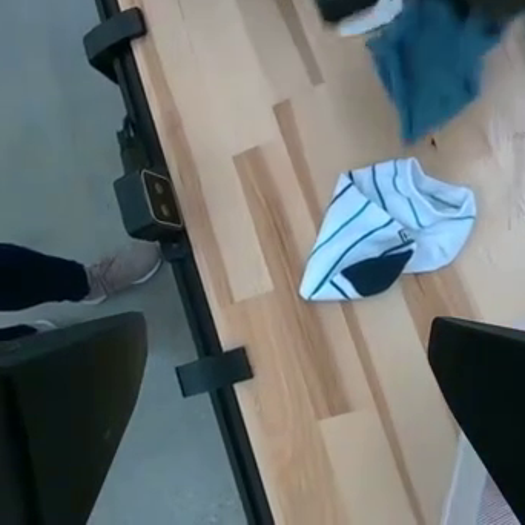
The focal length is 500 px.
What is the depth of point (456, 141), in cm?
34.8
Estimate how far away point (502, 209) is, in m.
0.335
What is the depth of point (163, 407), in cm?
126.4
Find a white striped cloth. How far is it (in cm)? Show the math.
Location: (389, 235)
Edges: (371, 295), (420, 162)
Apparent size = sqrt((420 - 371)**2 + (295 - 162)**2) = 142 px
Actual size ~ 9.6 cm
Distance from the camera = focal length * actual size / apparent size = 500 * 9.6 / 142 = 33.8 cm
